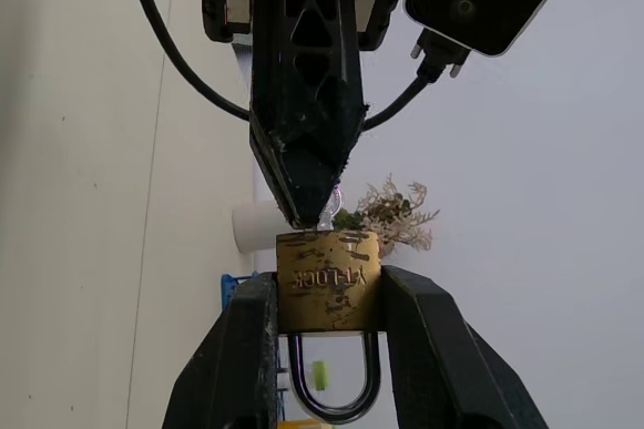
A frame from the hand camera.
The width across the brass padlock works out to 2.3 centimetres.
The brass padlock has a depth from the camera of 9.7 centimetres.
